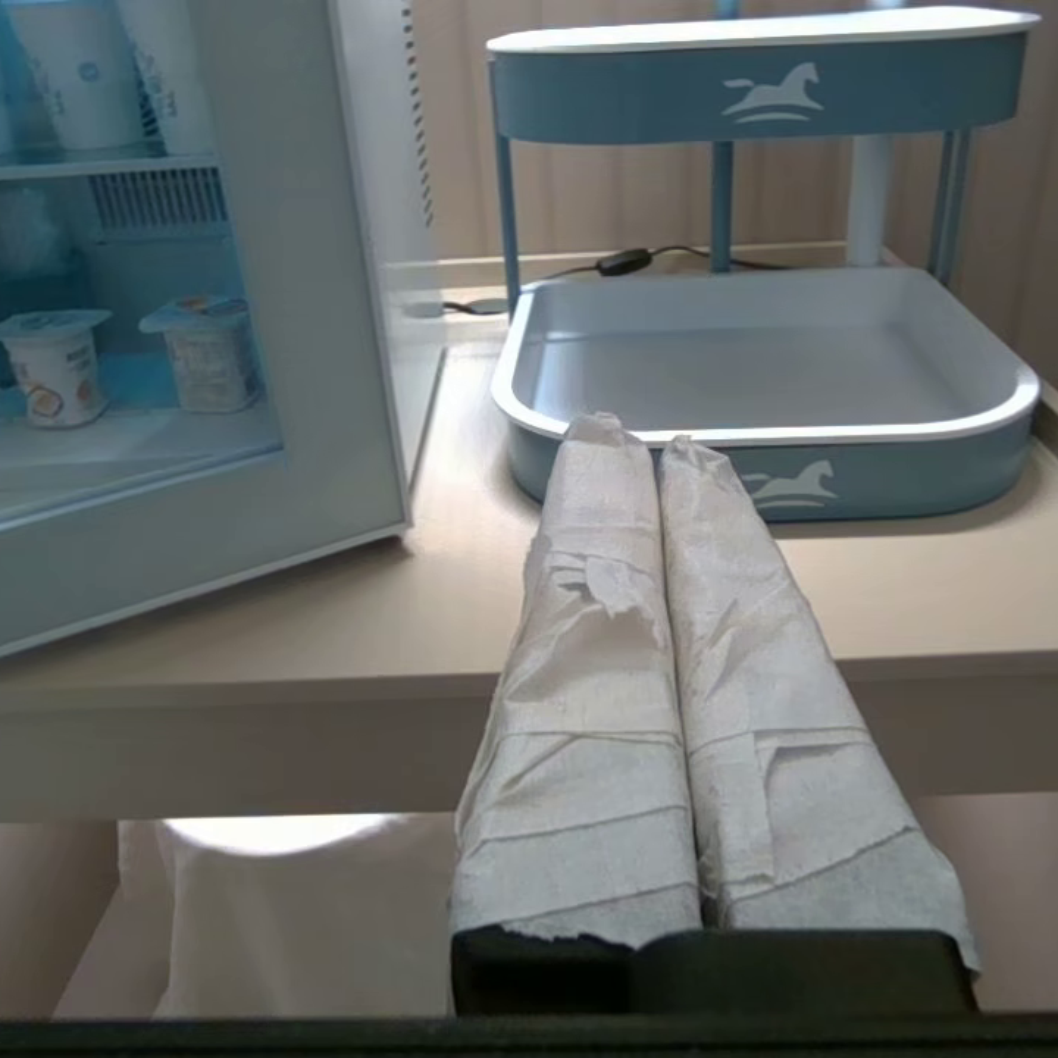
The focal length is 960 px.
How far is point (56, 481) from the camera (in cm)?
57.3
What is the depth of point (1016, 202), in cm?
101.4
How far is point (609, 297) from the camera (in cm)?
83.5
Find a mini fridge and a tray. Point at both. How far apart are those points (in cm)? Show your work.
Mini fridge: pixel (144, 512), depth ≈ 49.6 cm
Tray: pixel (830, 372), depth ≈ 75.1 cm
Difference in the image plane ≈ 44.1 cm
Depth difference = 75.1 - 49.6 = 25.5 cm
Total distance = sqrt(difference in the image plane^2 + depth difference^2) = sqrt(44.1^2 + 25.5^2) = 50.9 cm
